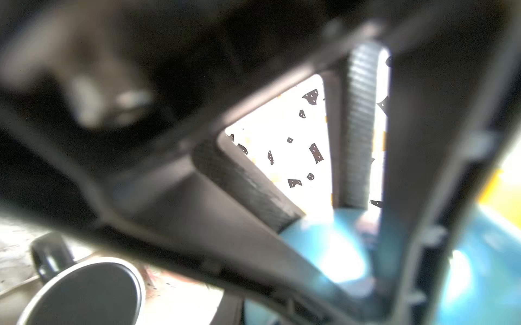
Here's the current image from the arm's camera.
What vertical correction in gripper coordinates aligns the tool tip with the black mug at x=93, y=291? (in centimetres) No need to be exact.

Shift 8 cm down.

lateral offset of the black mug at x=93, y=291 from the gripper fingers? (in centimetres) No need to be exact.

Approximately 14 cm to the left.

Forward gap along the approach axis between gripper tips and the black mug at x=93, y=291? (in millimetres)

The black mug at x=93, y=291: 33 mm.

